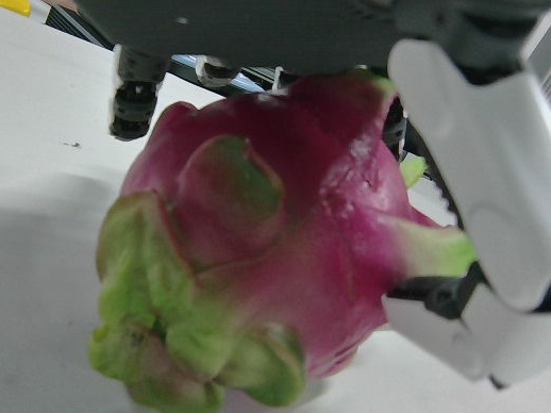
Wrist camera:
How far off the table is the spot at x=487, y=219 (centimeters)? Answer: 10.5 centimeters
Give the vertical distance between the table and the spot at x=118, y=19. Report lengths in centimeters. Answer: 10.1 centimeters
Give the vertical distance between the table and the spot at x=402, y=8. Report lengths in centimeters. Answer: 12.7 centimeters
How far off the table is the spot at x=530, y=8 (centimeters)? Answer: 13.4 centimeters
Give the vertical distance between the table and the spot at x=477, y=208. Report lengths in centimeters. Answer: 10.5 centimeters
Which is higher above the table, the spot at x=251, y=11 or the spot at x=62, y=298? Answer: the spot at x=251, y=11
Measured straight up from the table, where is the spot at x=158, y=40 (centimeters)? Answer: 10.1 centimeters
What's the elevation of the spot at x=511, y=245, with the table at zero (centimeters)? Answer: 10.3 centimeters
